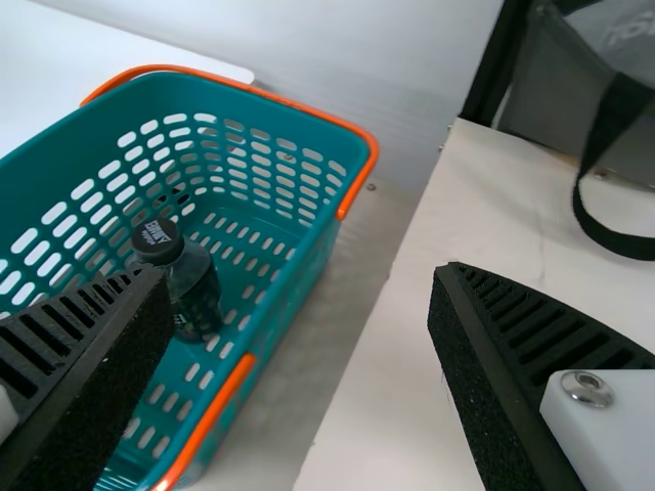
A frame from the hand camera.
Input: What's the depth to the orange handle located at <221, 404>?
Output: Estimated at 8.6 in.
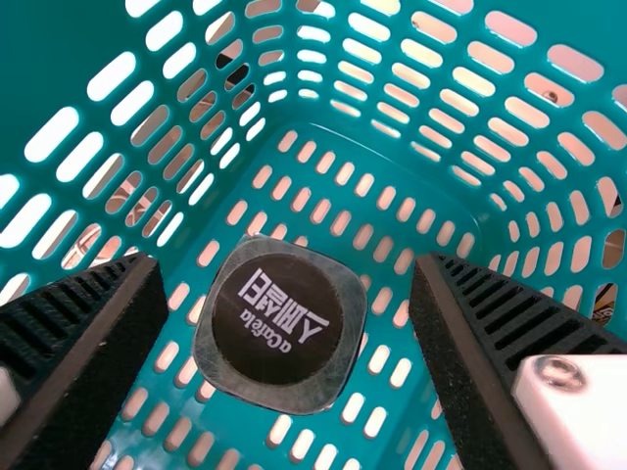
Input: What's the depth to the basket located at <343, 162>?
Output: Estimated at 12.1 in.
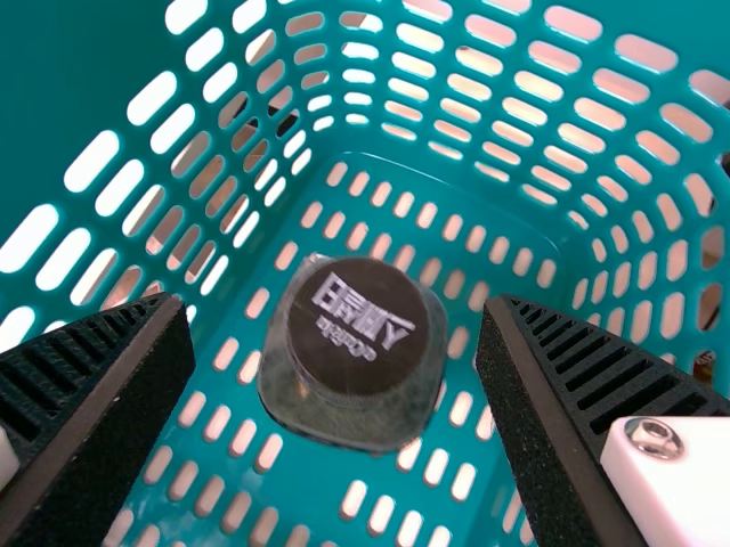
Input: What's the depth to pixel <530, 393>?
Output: Estimated at 3.3 in.
